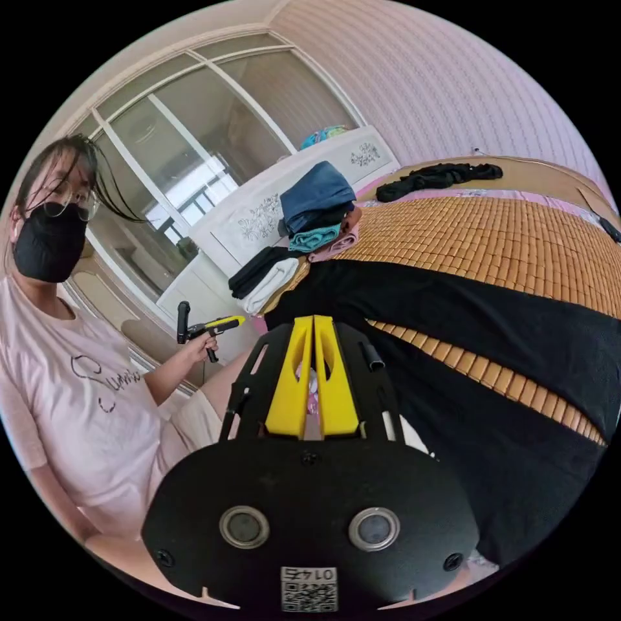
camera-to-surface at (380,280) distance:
0.48 m.
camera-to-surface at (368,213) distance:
0.89 m.
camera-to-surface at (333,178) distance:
0.58 m.
